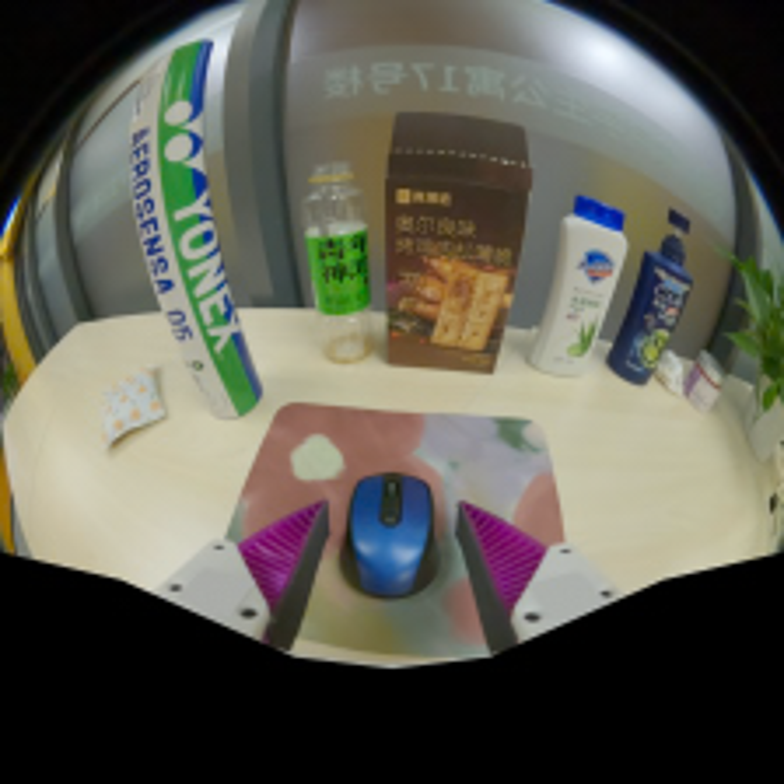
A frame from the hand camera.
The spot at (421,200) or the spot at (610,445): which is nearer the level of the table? The spot at (610,445)
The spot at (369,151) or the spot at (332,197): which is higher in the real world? The spot at (369,151)
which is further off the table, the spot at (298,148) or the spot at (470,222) The spot at (298,148)
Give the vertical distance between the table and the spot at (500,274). Approx. 11.7 centimetres
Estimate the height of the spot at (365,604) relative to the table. Approx. 0.0 centimetres
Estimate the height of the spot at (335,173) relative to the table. Approx. 20.3 centimetres
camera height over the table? Approx. 21.2 centimetres
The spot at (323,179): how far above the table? Approx. 19.9 centimetres
